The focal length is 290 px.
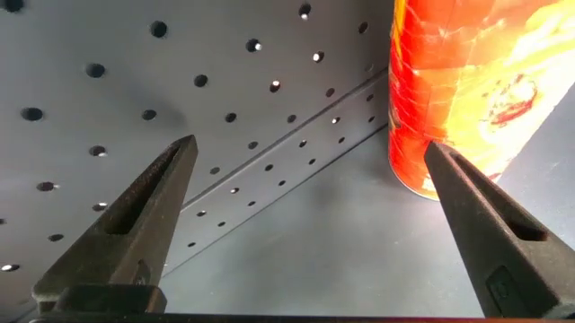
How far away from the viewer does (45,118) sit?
10.0cm

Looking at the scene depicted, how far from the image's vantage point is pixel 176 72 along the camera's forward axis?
0.366ft

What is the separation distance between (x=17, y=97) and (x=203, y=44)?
6.2cm

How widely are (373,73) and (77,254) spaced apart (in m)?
0.158

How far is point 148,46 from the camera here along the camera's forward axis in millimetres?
100

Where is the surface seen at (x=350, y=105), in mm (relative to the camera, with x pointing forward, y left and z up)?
(178, -39, 37)

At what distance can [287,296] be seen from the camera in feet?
0.570

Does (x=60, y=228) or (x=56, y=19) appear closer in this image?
(x=56, y=19)

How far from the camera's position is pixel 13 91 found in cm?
9.0

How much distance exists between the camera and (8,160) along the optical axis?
0.104 metres

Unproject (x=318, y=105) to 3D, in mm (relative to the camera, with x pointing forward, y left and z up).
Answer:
(165, -17, 34)

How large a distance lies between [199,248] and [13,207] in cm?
10.5

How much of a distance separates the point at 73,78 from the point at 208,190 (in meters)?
0.089

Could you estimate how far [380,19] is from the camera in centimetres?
14.2

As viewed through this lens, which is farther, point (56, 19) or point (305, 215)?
point (305, 215)

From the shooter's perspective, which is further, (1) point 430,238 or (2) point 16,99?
(1) point 430,238

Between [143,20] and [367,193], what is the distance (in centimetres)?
15.5

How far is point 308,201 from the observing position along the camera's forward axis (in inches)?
7.97

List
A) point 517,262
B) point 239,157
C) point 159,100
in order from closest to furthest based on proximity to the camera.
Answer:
point 517,262
point 159,100
point 239,157

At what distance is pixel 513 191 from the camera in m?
0.170

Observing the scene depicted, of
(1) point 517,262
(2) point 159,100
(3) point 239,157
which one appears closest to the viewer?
(1) point 517,262

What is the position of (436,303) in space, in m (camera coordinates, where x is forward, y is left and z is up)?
(0.152, -0.078, -0.073)

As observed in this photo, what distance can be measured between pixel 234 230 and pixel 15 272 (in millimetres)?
115
